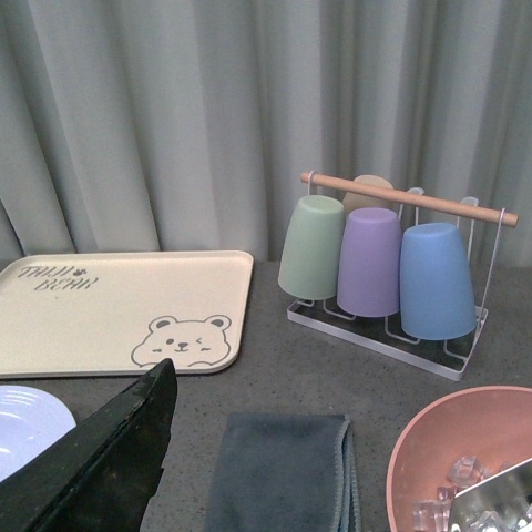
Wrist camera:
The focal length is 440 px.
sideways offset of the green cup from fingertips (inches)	0.2 to the left
